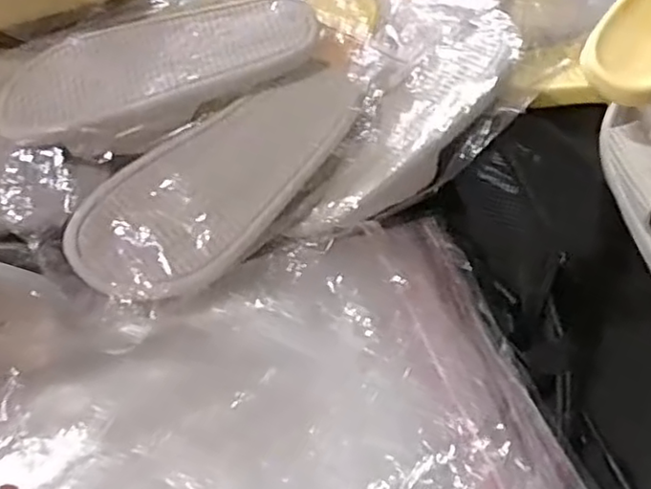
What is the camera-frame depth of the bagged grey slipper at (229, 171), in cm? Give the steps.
Opposite edges: (82, 281), (362, 95)
Actual size parallel to the image plane: about 27.8 cm
Size in pixels = sqrt((362 - 82)^2 + (281 - 95)^2) = 336 px
Focal length: about 660 px
Distance from the camera = focal length * actual size / size in pixels = 660 * 27.8 / 336 = 54.6 cm
